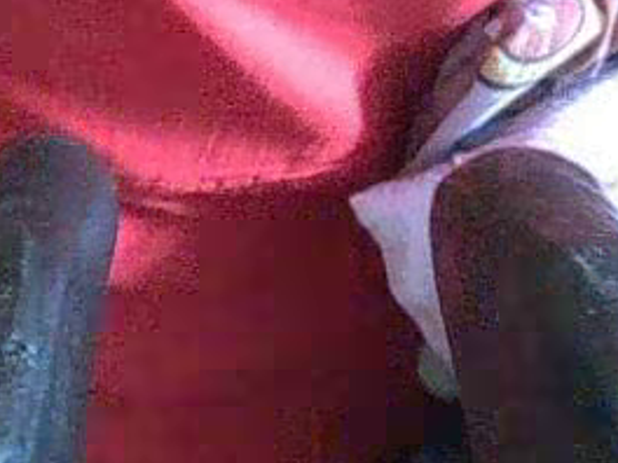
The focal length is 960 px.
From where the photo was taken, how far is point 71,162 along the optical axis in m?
0.092

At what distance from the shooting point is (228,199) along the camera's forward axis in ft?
1.386

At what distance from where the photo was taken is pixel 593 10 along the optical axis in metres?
0.409

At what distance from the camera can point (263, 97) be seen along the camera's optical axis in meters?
0.359

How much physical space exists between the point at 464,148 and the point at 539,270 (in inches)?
14.07

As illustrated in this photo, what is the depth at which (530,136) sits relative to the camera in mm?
420

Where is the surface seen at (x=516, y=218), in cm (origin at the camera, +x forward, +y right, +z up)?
(8.8, 1.8, 0.1)

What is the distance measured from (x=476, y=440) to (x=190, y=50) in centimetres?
23.6

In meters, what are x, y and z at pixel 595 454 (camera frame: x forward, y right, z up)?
(0.068, 0.019, -0.015)

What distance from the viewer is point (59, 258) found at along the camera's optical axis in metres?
0.074

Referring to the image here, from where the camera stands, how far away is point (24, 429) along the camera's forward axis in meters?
0.060

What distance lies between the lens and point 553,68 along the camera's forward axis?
1.368 ft

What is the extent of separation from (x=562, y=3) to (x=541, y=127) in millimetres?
54

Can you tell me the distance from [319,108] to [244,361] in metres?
0.210

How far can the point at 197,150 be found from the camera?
1.247 feet

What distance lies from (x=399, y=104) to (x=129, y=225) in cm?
13.2

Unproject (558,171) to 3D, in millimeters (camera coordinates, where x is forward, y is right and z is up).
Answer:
(95, 24, 6)
